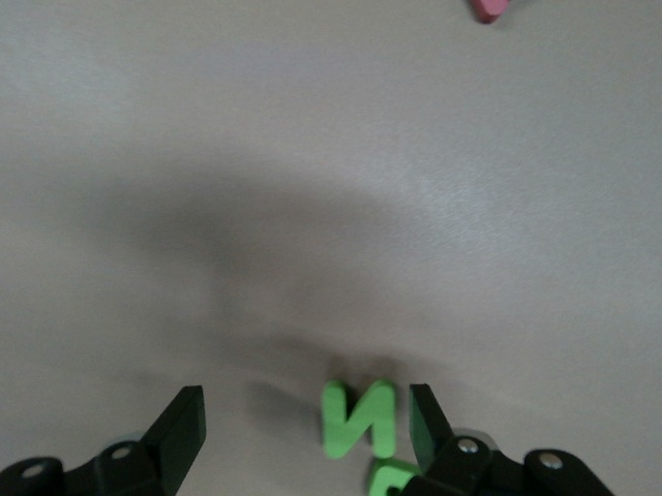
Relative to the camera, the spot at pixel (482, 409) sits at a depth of 16.9 centimetres.
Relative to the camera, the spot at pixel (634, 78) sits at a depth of 15.5 centimetres.
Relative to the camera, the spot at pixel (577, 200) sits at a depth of 16.0 centimetres.
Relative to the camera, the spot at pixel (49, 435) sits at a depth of 17.4 centimetres.
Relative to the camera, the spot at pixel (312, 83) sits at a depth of 15.7 centimetres.
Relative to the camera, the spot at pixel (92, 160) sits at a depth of 16.2 centimetres.
